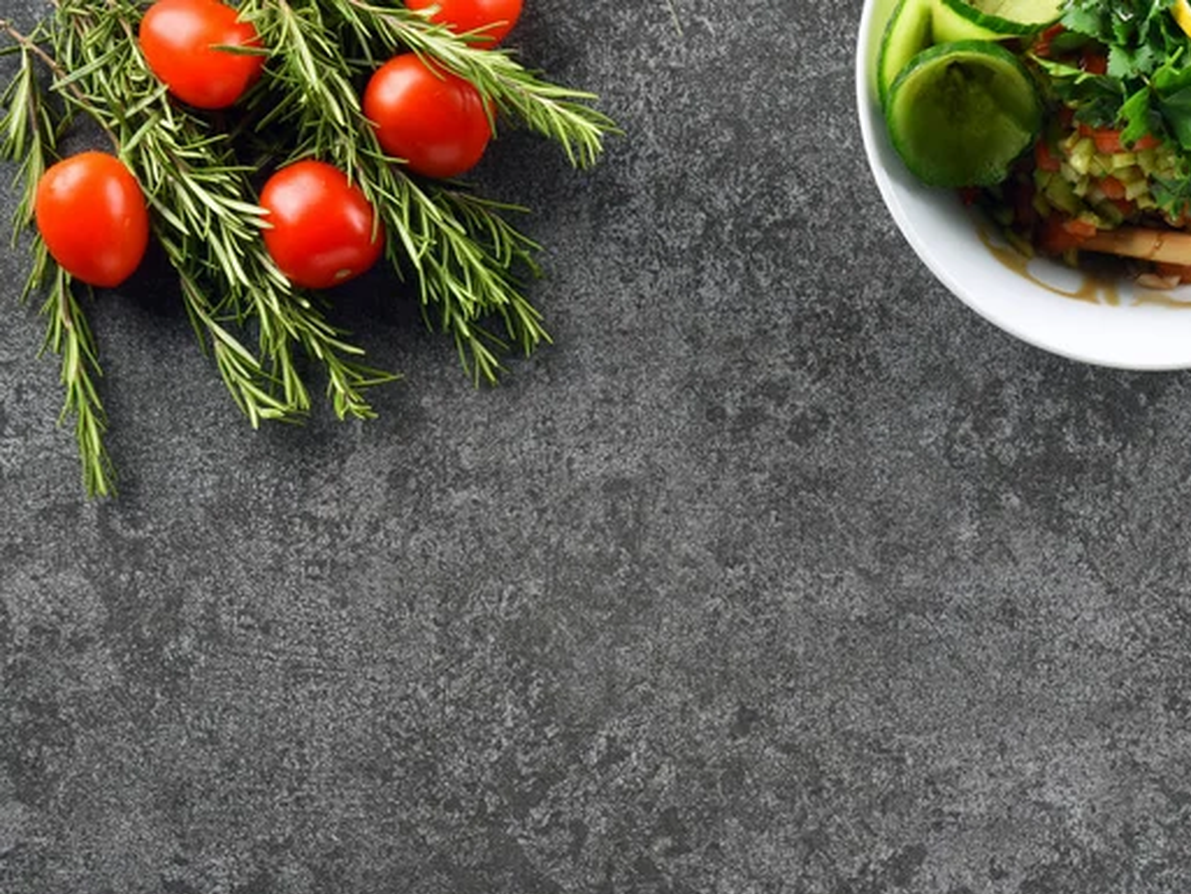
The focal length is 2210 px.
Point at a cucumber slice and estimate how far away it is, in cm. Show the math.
Position in the image: (962, 114)
Endpoints: (894, 147), (1034, 82)
Apparent size = √((1034 - 894)² + (147 - 82)²) = 154 px
Real size ≈ 3.8 cm
Depth = focal length × real size / apparent size = 2210 × 3.8 / 154 = 54.5 cm
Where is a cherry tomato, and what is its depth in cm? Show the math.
Position in the image: (94, 219)
Endpoints: (70, 159), (117, 282)
Apparent size = √((117 - 70)² + (282 - 159)²) = 132 px
Real size ≈ 3.6 cm
Depth = focal length × real size / apparent size = 2210 × 3.6 / 132 = 60.3 cm
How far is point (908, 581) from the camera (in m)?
0.640
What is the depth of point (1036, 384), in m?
0.639
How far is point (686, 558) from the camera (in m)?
0.640
